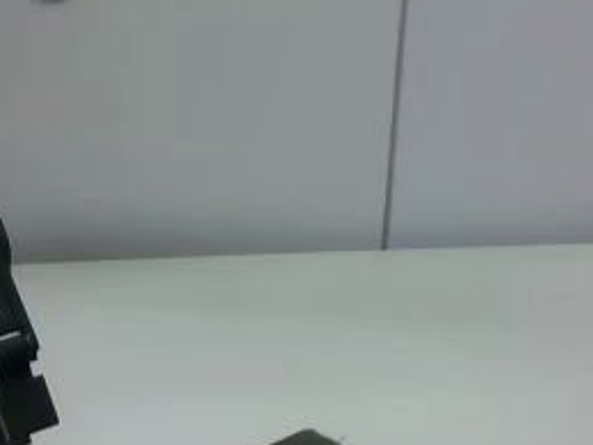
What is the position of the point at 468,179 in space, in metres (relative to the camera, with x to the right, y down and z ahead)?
(0.111, -0.028, 0.911)

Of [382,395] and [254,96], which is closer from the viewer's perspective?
[382,395]

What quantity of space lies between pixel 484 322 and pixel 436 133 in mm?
164

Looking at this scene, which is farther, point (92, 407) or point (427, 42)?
point (427, 42)

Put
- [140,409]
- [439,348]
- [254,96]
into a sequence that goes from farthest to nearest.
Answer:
[254,96]
[439,348]
[140,409]

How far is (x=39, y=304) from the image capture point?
770mm

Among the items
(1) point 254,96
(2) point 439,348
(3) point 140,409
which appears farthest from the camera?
(1) point 254,96

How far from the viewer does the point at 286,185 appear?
34.89 inches

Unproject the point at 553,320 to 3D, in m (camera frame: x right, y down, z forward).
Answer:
(0.143, 0.055, 0.786)

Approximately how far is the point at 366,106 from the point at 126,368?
10.54 inches

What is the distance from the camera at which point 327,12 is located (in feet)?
2.798

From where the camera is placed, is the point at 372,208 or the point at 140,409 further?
the point at 372,208

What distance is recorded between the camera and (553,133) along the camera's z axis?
0.913 m

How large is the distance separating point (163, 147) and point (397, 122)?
0.495 feet

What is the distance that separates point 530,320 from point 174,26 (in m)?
0.273

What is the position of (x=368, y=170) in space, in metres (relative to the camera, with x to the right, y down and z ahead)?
(0.046, -0.034, 0.893)

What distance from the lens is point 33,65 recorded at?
2.711ft

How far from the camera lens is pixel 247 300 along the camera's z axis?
793 millimetres

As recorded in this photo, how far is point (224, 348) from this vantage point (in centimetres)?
72.8

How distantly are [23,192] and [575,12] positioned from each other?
0.363 m

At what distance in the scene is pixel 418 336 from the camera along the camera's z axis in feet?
2.476

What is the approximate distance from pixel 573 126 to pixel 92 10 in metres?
0.320

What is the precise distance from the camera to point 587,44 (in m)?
0.897
